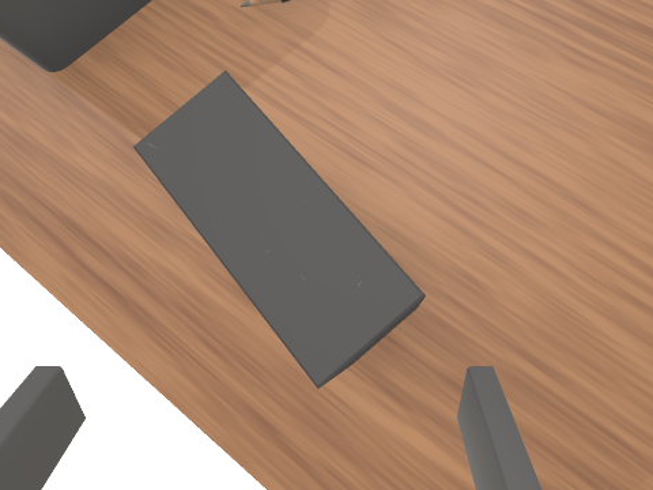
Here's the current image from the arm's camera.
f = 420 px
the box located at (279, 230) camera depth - 0.13 metres
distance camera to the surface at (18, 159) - 0.25 metres
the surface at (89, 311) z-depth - 0.22 metres
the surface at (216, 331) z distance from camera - 0.21 metres
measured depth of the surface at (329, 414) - 0.19 metres
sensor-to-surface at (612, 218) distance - 0.18 metres
